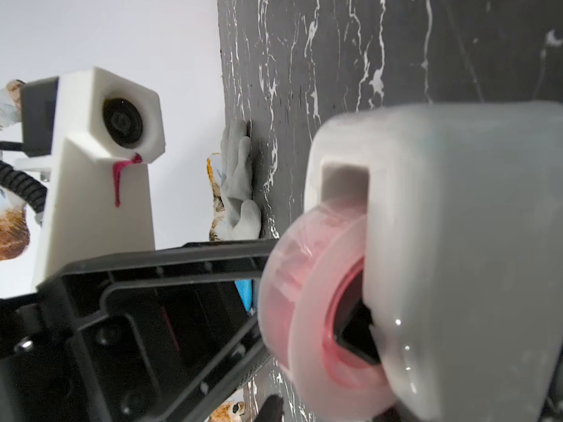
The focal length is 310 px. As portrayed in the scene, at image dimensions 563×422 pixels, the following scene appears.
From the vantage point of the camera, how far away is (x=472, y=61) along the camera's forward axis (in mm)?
89

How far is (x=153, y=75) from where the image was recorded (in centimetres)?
51.1

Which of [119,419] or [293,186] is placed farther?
[293,186]

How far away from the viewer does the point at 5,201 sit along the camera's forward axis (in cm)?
44.3

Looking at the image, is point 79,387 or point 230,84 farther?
point 230,84

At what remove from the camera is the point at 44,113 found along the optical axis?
0.462ft

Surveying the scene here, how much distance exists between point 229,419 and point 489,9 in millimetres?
700

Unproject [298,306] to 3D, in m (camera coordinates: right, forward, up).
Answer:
(0.004, 0.064, -0.019)

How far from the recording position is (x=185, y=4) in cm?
50.4

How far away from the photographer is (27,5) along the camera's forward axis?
1.528ft

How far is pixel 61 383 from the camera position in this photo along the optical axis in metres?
0.102

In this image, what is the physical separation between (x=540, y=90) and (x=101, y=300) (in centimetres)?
13.7

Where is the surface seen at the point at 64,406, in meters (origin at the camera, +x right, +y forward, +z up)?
(-0.063, 0.100, -0.055)

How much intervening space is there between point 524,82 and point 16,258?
0.573 metres

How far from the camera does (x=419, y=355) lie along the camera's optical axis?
2.29 inches

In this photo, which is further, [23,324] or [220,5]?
[220,5]

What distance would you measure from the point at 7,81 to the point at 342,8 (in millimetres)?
490

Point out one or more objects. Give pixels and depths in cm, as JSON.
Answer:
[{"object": "tape roll", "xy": [320, 317], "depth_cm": 6.5}]
